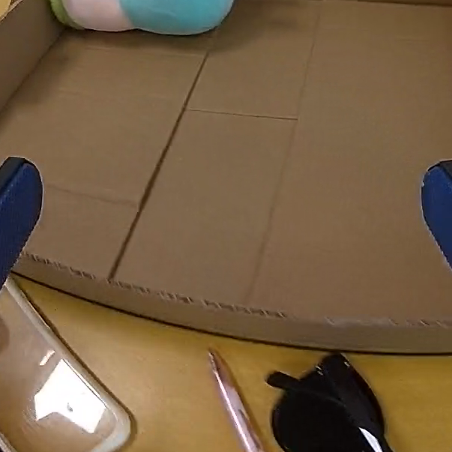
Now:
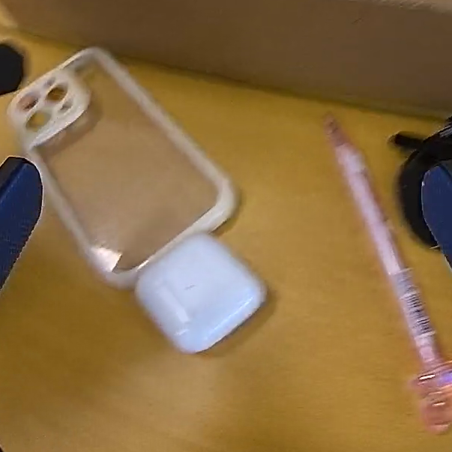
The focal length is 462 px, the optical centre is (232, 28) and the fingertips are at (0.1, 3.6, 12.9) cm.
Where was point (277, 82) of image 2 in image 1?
[161, 321]
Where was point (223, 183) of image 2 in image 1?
[118, 411]
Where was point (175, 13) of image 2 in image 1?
[55, 275]
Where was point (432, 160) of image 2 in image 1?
[306, 399]
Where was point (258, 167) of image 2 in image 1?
[149, 399]
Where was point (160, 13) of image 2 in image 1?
[42, 273]
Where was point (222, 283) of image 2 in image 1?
out of view
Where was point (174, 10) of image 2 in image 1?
[53, 274]
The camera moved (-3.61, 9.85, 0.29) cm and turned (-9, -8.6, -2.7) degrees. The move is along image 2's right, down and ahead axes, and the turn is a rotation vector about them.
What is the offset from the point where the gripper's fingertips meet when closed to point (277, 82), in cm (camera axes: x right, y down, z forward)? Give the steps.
Same point in image 1: (161, 321)
Lens distortion: too large to triangulate
Depth ≈ 24.3 cm
Right of the camera = (x − centre x) × depth / focal length = (277 − 232) × 24.3 / 462 = 2.4 cm
Down from the camera = (y − centre y) × depth / focal length = (82 − 28) × 24.3 / 462 = 2.8 cm
Offset = (right, down, depth) − fingertips = (2.4, 2.8, 24.3) − (0.1, 3.6, 12.9) = (2.3, -0.8, 11.4) cm
Between the fingers? no
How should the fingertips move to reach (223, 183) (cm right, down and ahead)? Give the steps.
Same point in image 1: (118, 411)
Lens distortion: too large to triangulate
Depth ≈ 20.8 cm
Right of the camera ≈ -0.4 cm
Down from the camera ≈ 7.3 cm
Offset = (right, down, depth) − fingertips = (-0.4, 7.3, 20.8) − (0.1, 3.6, 12.9) = (-0.5, 3.7, 7.9) cm
Between the fingers? no
